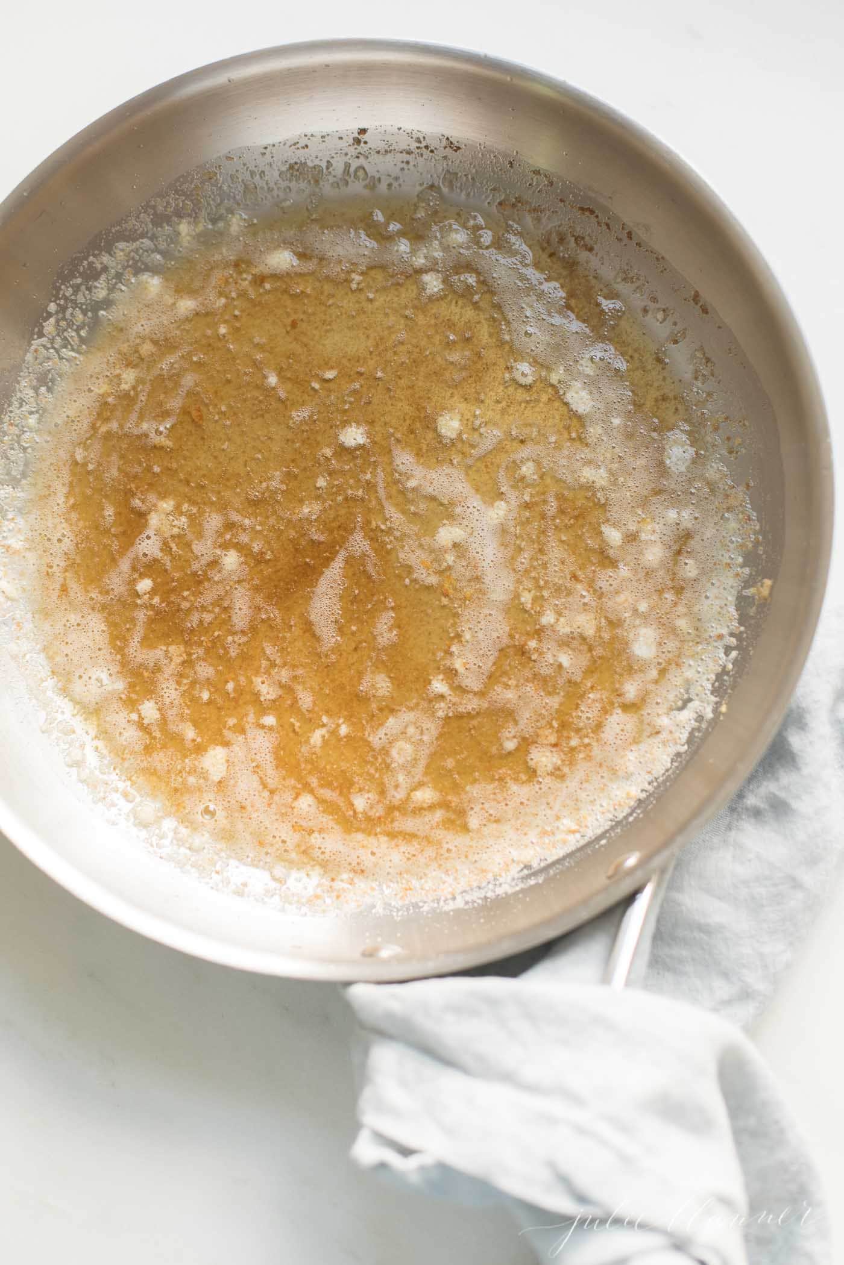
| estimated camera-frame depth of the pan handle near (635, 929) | 313 mm |
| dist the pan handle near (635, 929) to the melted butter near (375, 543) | 148 mm |
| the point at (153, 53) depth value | 359 mm |
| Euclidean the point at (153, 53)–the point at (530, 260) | 140 mm |
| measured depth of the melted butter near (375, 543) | 370 mm |
